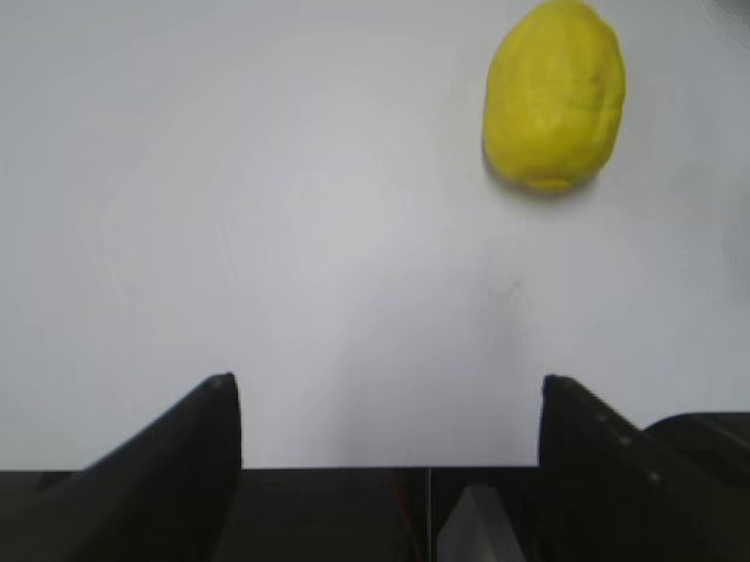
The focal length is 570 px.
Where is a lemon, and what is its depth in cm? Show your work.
Pixel: (553, 95)
Edge pixels: (487, 89), (623, 103)
Apparent span = √((623 − 487)² + (103 − 89)²) = 137 px
Actual span ≈ 5.6 cm
Depth = focal length × actual span / apparent span = 570 × 5.6 / 137 = 23.3 cm
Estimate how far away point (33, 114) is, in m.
0.318
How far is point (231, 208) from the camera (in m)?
0.307
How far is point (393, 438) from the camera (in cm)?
29.0
